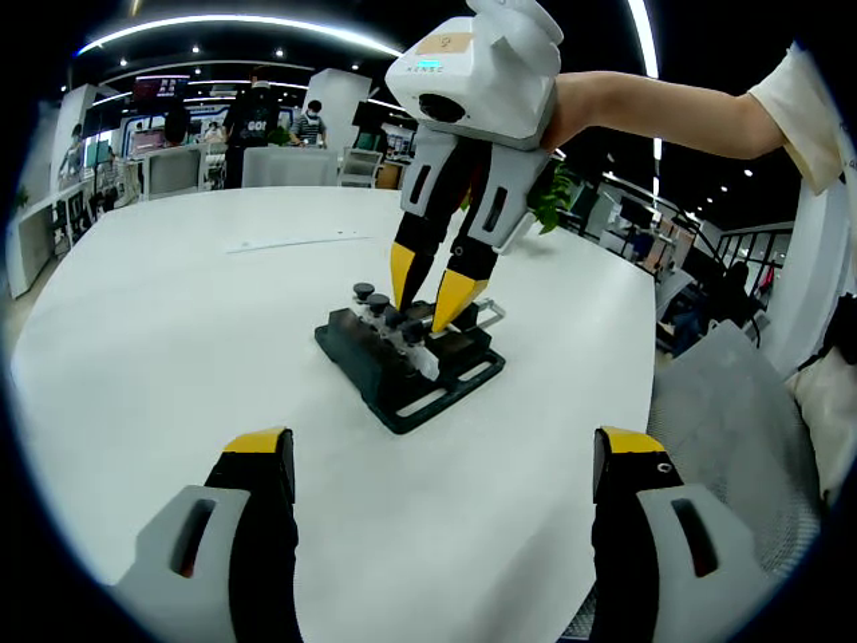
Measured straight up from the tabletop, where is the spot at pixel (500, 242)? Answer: Its height is 14.3 cm.
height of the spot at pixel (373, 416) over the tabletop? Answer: It's 0.0 cm up.
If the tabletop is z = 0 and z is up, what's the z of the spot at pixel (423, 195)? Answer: It's 15.3 cm up.
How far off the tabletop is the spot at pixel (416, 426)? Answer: It's 0.0 cm up.
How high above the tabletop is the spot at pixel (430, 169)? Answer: It's 17.1 cm up.
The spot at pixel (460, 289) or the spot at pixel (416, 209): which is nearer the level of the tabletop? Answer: The spot at pixel (460, 289) is lower.
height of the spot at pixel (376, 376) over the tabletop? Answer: Its height is 3.5 cm.
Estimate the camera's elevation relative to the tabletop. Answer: The camera is at 17.6 cm.
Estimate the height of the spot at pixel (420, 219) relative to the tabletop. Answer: Its height is 13.8 cm.
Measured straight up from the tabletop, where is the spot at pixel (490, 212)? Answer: It's 15.7 cm up.
